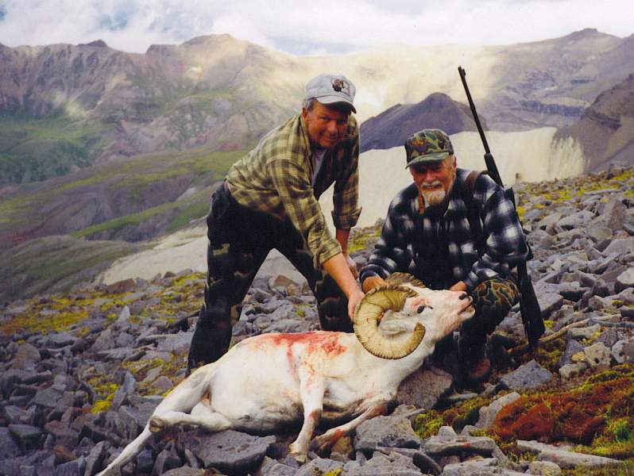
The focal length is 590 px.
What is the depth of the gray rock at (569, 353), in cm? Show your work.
Edges: (572, 339), (560, 367)
True size ≈ 32.0 cm
Apparent size = √((572 − 560)² + (367 − 339)²) = 30 px
Depth = focal length × true size ÷ apparent size = 590 × 32.0 ÷ 30 = 629.3 cm
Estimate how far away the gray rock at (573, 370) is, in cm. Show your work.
Edges: (559, 375), (586, 363)
True size ≈ 29.3 cm
Apparent size = √((586 − 559)² + (375 − 363)²) = 30 px
Depth = focal length × true size ÷ apparent size = 590 × 29.3 ÷ 30 = 576.2 cm
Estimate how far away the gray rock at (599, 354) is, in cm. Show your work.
Edges: (584, 354), (611, 354)
True size ≈ 27.4 cm
Apparent size = 611 − 584 = 27 px
Depth = focal length × true size ÷ apparent size = 590 × 27.4 ÷ 27 = 598.7 cm
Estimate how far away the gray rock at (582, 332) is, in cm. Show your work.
Edges: (568, 334), (601, 328)
True size ≈ 38.0 cm
Apparent size = √((601 − 568)² + (334 − 328)²) = 34 px
Depth = focal length × true size ÷ apparent size = 590 × 38.0 ÷ 34 = 659.4 cm
